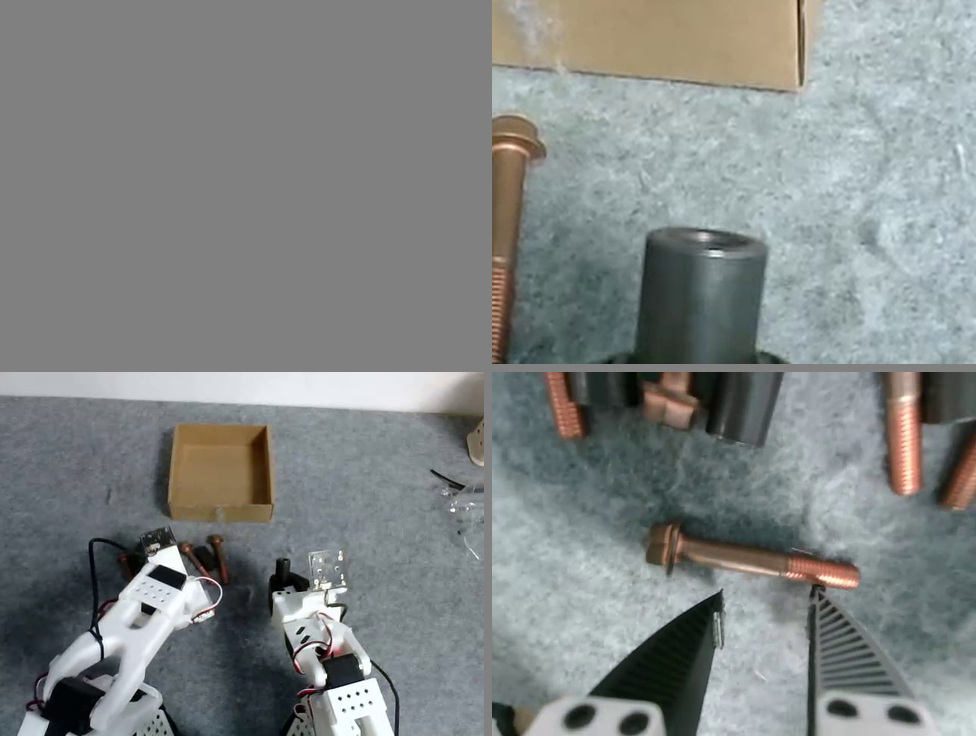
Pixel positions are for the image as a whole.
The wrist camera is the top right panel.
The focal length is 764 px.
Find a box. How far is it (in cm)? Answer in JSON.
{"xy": [589, 10], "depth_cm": 21.7}
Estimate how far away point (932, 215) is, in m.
0.211
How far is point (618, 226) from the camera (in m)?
0.219
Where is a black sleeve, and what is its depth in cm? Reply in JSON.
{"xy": [698, 332], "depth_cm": 11.7}
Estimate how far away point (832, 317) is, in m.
0.198
